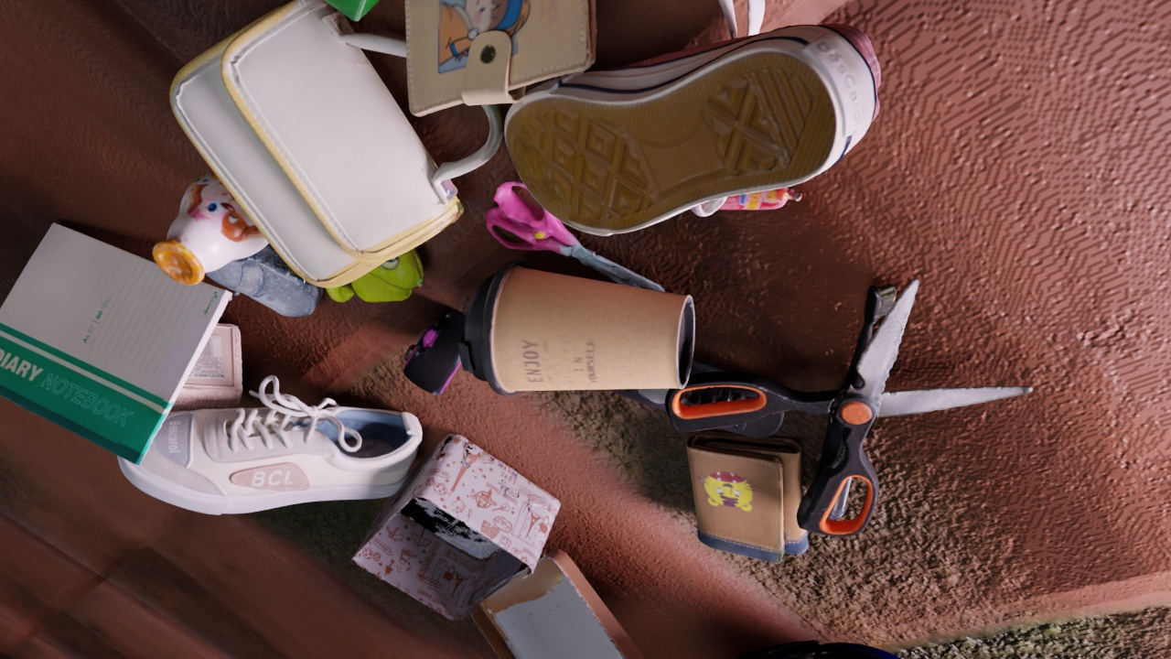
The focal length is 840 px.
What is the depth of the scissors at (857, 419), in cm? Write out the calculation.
Edge pixels: (667, 410), (1028, 389)
Real size across the view ≈ 23.8 cm
Apparent size = sqrt((1028 - 667)^2 + (410 - 389)^2) = 362 px
Distance = focal length * real size / apparent size = 840 * 23.8 / 362 = 55.2 cm
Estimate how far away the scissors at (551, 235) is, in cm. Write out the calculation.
Edge pixels: (504, 182), (650, 289)
Real size across the view ≈ 12.2 cm
Apparent size = sqrt((650 - 504)^2 + (289 - 182)^2) = 181 px
Distance = focal length * real size / apparent size = 840 * 12.2 / 181 = 56.6 cm
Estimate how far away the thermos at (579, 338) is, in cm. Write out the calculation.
Edge pixels: (466, 330), (695, 330)
Real size across the view ≈ 15.3 cm
Apparent size = 695 - 466 = 229 px
Distance = focal length * real size / apparent size = 840 * 15.3 / 229 = 56.1 cm
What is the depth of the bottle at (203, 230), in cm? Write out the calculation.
Edge pixels: (161, 269), (240, 207)
Real size across the view ≈ 7.0 cm
Apparent size = sqrt((240 - 161)^2 + (269 - 207)^2) = 100 px
Distance = focal length * real size / apparent size = 840 * 7.0 / 100 = 58.8 cm
